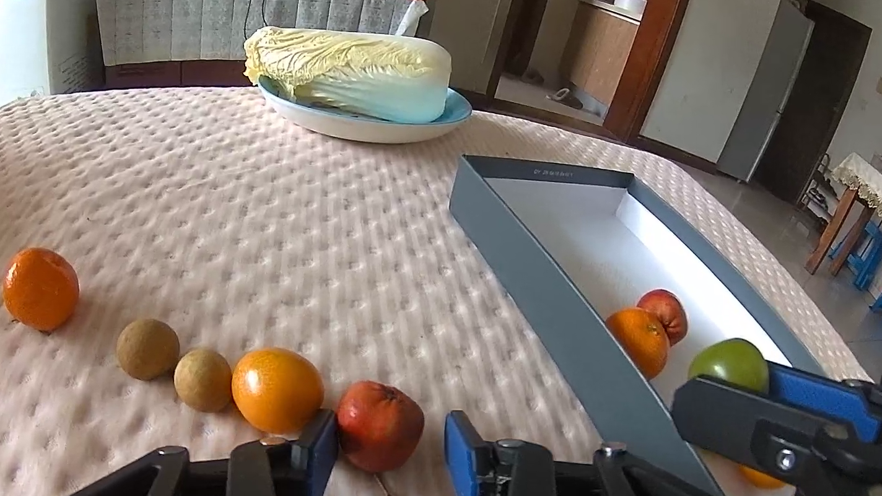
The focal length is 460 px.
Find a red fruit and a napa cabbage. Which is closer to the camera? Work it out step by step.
Red fruit: pixel (381, 427), depth ≈ 13.9 cm
Napa cabbage: pixel (350, 74), depth ≈ 36.4 cm
Depths: 13.9 < 36.4
Closer to the camera: red fruit
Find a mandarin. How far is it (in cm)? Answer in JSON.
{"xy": [41, 288], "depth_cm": 16.0}
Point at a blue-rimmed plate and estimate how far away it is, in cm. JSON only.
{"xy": [369, 133], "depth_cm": 35.0}
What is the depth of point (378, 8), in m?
1.379
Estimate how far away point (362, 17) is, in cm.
140.0
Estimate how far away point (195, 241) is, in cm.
24.3
